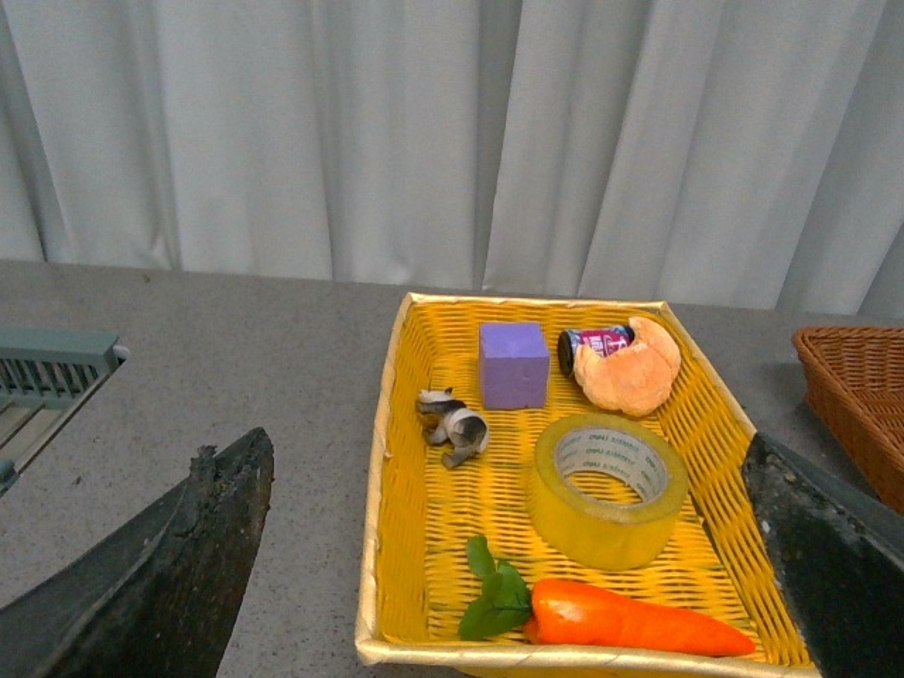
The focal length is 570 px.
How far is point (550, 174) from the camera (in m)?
0.643
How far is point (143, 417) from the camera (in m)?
0.509
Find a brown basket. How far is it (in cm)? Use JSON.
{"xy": [852, 363], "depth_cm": 57.3}
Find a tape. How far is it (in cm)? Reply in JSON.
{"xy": [608, 536], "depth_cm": 36.8}
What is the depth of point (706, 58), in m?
0.567
